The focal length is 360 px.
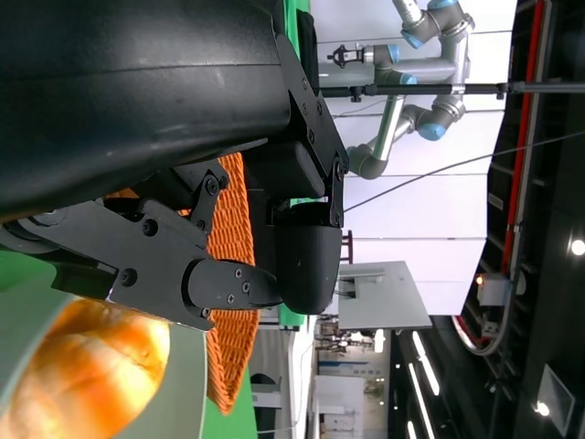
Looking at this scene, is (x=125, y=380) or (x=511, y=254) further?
(x=511, y=254)

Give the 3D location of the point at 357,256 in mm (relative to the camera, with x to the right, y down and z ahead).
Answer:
(380, 233, 2306)

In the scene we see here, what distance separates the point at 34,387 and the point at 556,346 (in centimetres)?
480.0

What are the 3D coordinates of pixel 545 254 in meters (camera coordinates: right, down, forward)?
(2.769, 0.385, 3.954)

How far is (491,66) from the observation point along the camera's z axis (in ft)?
5.525

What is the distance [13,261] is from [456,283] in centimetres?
250.8

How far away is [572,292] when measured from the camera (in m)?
3.518

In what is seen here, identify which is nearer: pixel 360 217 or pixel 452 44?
pixel 452 44

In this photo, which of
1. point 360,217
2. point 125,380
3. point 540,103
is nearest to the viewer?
point 125,380

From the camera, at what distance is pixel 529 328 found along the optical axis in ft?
14.286

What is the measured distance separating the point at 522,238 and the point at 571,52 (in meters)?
2.121

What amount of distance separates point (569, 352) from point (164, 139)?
464.8 cm

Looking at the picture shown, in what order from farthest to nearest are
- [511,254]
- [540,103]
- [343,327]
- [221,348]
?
[511,254], [540,103], [343,327], [221,348]

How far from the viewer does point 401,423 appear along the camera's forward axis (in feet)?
18.623

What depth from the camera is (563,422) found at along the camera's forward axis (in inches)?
136.81

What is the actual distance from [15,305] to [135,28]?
0.485 ft

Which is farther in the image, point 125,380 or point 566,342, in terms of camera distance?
point 566,342

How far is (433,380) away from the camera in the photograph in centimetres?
563.1

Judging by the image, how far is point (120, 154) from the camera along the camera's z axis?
7.1 cm

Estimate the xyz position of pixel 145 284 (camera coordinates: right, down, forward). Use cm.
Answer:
(-4.8, 2.0, 11.0)

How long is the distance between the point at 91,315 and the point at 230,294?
0.265 ft

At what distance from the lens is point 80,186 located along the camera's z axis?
0.070m

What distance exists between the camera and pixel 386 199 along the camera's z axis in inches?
81.01
